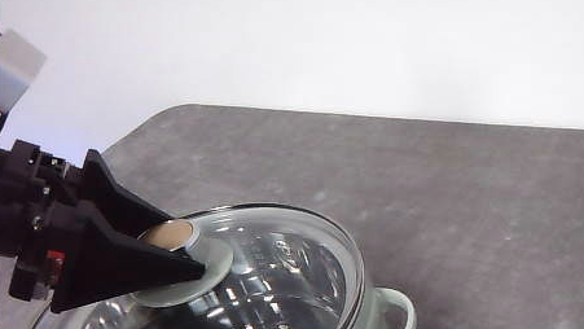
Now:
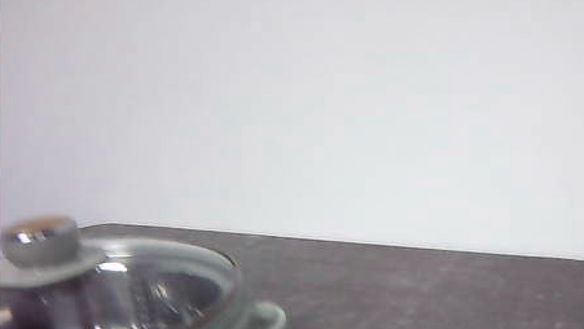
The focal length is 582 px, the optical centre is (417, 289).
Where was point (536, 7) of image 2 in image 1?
out of view
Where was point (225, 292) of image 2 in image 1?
[351, 284]
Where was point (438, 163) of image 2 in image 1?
[536, 31]
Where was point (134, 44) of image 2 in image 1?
out of view
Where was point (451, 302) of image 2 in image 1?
[556, 207]
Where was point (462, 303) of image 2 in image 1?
[569, 209]
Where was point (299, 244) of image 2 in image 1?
[383, 126]
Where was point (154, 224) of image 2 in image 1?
[229, 104]
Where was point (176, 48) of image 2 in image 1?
out of view
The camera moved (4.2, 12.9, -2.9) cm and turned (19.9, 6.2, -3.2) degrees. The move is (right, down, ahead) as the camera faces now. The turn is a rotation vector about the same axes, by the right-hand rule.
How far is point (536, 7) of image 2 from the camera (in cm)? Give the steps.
Same point in image 1: out of view, so can't triangulate
Estimated depth ~ 67.2 cm
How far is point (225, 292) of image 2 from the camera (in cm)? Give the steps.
Same point in image 1: (351, 284)
Lens distortion: small
With the camera's turn undone = (351, 284) rotated by (-19.9, -6.2, 3.2) degrees = (274, 490)
Parallax in y = 490 - 292 = 198 px
Pixels from centre = 490 - 289 = 201 px
Depth = (focal length * move down - pixels from centre * move ahead) / parallax = (582 * 12.9 - 201 * (-2.9)) / 198 = (7507.8 - (-582.9)) / 198 = 8090.7 / 198 = 40.9 cm
